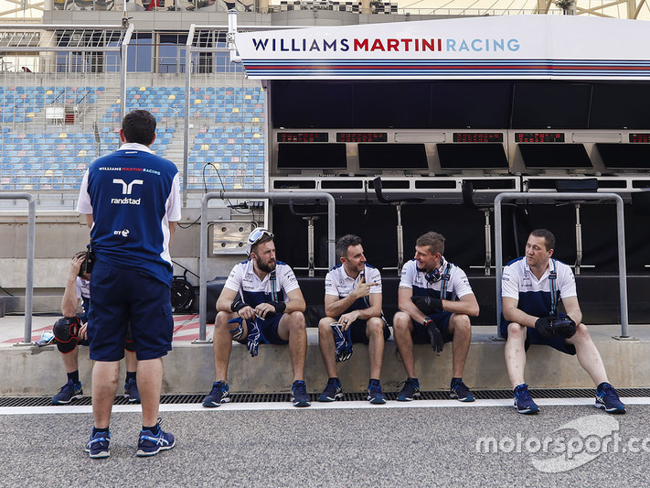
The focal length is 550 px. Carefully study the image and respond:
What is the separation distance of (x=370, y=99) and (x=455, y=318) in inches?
152

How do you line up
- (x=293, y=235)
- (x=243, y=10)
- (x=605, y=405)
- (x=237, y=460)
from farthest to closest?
(x=243, y=10), (x=293, y=235), (x=605, y=405), (x=237, y=460)

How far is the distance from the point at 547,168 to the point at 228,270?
406 cm

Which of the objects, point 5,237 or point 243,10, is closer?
point 5,237

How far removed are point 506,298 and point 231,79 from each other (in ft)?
17.2

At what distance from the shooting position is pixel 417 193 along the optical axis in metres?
6.39

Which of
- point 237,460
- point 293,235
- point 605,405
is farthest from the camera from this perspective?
point 293,235

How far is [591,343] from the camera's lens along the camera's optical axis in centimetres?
361

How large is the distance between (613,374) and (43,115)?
23.2 feet

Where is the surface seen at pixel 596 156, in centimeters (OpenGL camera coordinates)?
(345, 111, -691)

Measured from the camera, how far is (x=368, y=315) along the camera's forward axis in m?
3.81

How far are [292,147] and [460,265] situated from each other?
249 cm

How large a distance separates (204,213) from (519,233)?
3.86 m

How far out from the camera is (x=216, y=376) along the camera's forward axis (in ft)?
12.1

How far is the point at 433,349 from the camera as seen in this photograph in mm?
3668

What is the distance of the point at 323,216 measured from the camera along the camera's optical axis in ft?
20.1

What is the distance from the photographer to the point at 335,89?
265 inches

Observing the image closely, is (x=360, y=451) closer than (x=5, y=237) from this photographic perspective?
Yes

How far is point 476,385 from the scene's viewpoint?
395 centimetres

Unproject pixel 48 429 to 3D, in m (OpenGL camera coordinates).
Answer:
(-1.52, -1.02, -3.02)

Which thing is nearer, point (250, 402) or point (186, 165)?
point (250, 402)

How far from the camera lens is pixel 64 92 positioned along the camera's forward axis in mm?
7178

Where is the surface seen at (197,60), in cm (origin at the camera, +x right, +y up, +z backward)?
(-171, 244, -730)
